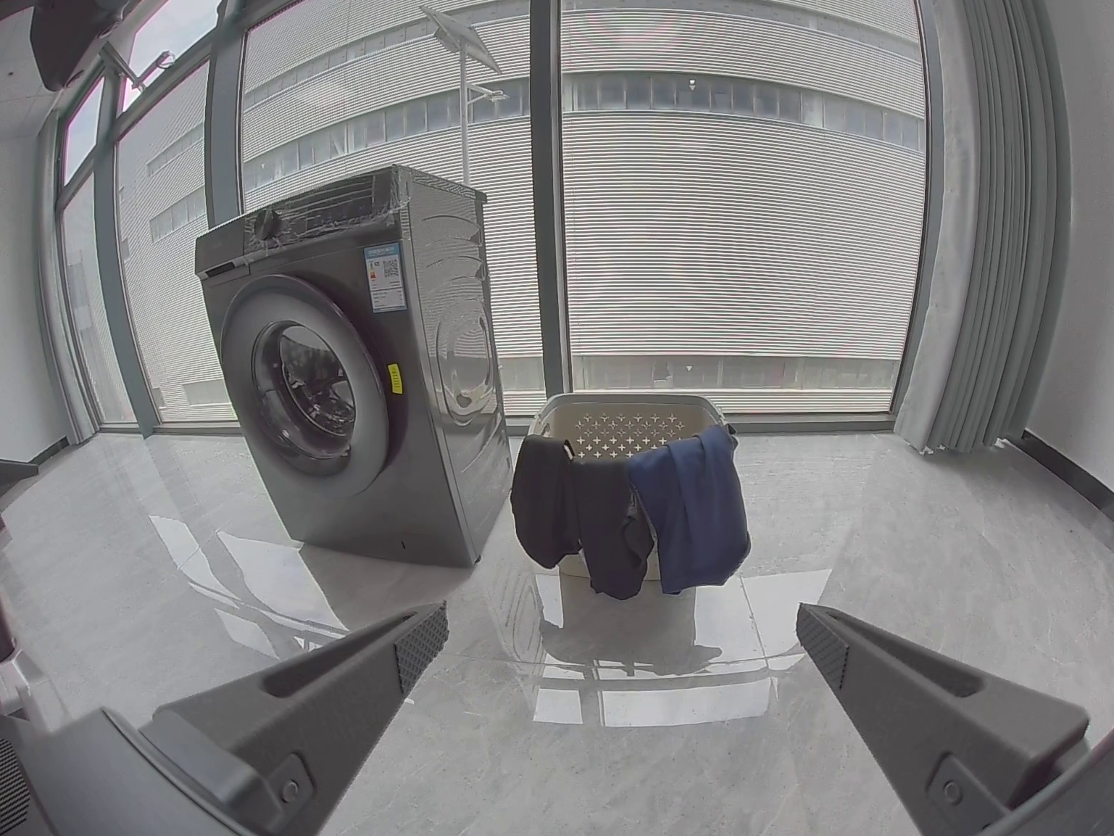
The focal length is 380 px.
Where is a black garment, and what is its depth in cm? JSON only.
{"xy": [541, 494], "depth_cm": 65.3}
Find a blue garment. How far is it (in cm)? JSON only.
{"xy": [686, 483], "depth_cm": 62.4}
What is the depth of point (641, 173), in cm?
115.1
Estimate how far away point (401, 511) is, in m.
0.75
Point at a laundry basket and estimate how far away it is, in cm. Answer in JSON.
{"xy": [604, 425], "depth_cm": 91.0}
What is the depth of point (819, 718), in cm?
48.4
